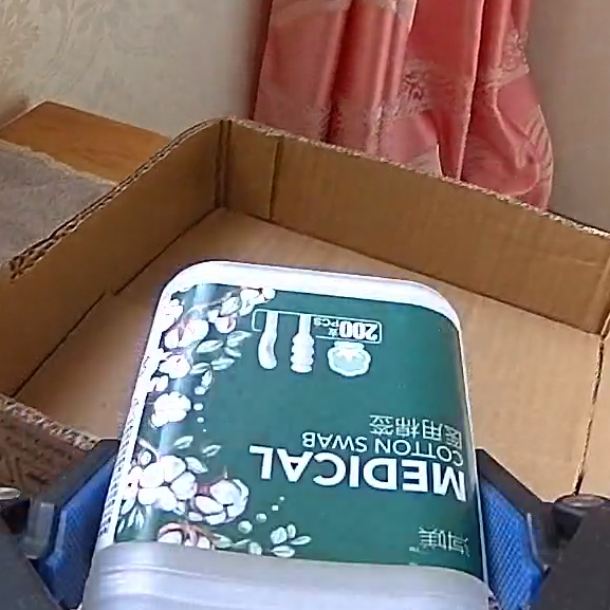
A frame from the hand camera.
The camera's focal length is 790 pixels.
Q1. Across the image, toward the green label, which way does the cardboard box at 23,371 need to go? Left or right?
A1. Right

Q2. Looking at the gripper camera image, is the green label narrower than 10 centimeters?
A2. Yes

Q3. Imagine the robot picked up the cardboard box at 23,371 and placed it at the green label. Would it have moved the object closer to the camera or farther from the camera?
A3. Closer

